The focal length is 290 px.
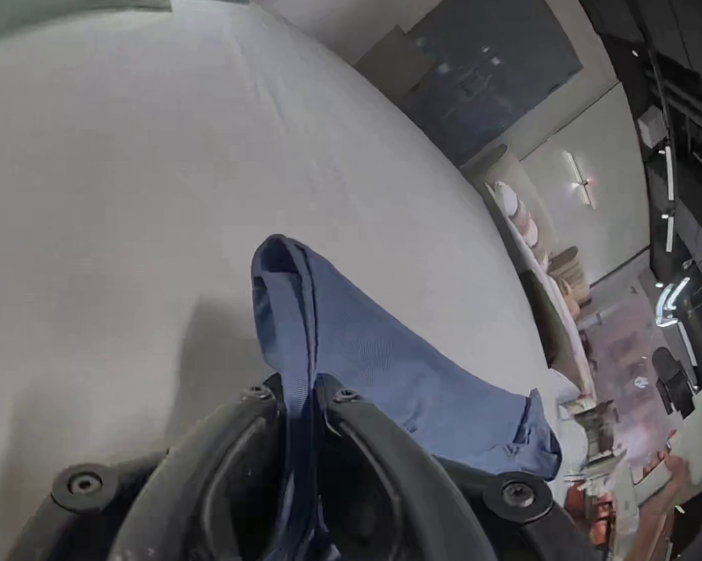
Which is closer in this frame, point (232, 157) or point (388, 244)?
point (232, 157)

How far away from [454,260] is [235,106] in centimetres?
48.4

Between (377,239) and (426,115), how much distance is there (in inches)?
109.27

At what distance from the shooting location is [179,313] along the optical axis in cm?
15.9

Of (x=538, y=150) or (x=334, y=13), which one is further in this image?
(x=538, y=150)

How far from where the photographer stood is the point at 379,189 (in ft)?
1.522

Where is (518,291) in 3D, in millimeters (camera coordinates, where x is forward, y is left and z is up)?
(1029, -671, -55)

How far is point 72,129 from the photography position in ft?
0.431

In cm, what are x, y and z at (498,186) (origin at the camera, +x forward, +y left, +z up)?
(273.9, -161.9, 97.1)

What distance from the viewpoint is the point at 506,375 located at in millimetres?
526

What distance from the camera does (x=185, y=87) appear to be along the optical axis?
24.6cm

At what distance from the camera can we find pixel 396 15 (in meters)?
1.723

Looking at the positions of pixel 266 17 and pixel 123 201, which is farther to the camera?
pixel 266 17

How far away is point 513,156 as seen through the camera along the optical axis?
2.645 m

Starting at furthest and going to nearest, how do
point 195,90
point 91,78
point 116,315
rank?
point 195,90 → point 91,78 → point 116,315

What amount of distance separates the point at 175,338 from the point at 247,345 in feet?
0.164

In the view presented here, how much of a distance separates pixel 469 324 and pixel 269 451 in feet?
1.517

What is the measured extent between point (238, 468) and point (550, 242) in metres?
4.444

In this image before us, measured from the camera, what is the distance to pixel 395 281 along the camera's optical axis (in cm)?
36.0

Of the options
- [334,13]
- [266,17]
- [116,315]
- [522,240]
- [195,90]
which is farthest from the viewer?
[522,240]

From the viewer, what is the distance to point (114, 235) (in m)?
0.143

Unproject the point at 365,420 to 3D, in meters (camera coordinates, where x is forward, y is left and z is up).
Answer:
(0.078, -0.005, -0.041)

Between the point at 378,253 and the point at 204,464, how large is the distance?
325 mm
